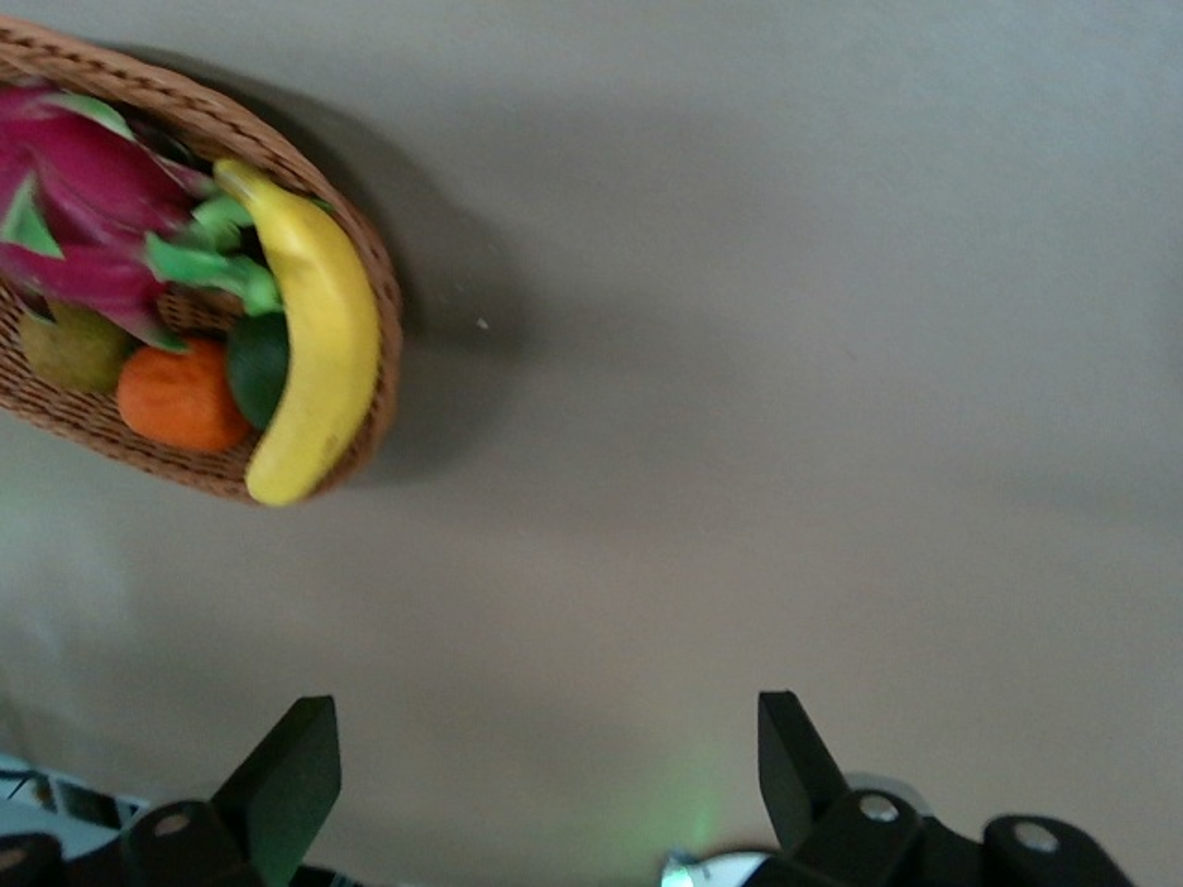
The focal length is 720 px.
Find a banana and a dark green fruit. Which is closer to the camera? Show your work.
Banana: pixel (335, 328), depth ≈ 33.1 cm
Dark green fruit: pixel (76, 350), depth ≈ 42.3 cm
Depths: 33.1 < 42.3
Closer to the camera: banana
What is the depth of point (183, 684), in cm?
67.1
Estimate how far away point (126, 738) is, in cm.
73.6
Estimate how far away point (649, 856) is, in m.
0.636
